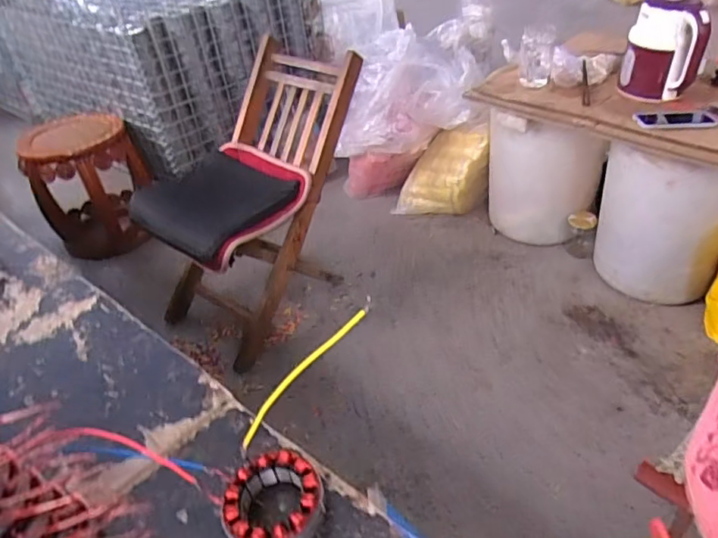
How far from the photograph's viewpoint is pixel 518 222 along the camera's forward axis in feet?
5.154

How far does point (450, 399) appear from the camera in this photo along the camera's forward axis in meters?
1.239

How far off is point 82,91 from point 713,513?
211.1 cm

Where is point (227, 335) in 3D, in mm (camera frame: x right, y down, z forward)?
(-347, 178, 1458)

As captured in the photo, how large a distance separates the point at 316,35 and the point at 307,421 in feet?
4.594

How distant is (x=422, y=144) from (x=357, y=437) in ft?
3.143

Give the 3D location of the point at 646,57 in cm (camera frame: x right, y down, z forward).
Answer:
(69.3, -51.0, 123.4)

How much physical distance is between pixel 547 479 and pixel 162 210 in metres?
1.060

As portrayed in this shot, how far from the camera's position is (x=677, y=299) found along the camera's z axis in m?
1.359

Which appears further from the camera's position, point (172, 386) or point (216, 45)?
point (216, 45)

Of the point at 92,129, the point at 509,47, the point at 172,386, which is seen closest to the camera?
the point at 172,386

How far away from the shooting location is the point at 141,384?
64.7cm

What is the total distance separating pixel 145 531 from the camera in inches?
19.72

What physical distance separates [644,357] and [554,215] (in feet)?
1.573

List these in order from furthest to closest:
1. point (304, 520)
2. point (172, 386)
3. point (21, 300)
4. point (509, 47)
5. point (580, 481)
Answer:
point (509, 47), point (580, 481), point (21, 300), point (172, 386), point (304, 520)

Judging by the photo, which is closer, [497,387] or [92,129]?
[497,387]

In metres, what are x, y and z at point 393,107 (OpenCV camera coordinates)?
(0.113, -0.513, 1.679)

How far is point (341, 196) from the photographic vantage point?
1951mm

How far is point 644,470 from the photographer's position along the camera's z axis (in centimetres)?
64.8

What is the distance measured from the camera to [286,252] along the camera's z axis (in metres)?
1.332

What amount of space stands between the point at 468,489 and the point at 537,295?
0.604 metres

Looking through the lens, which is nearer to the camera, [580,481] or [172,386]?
[172,386]

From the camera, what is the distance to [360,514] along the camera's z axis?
48.8 centimetres
